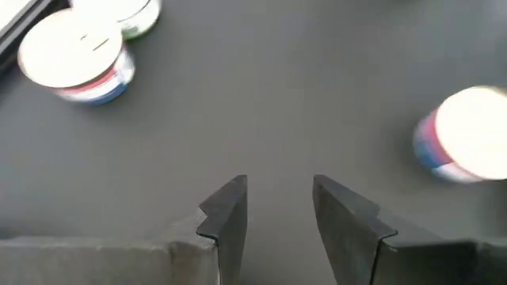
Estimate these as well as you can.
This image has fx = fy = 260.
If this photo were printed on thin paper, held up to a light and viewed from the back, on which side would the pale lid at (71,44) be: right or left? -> right
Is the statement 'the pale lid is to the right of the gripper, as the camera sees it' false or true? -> false
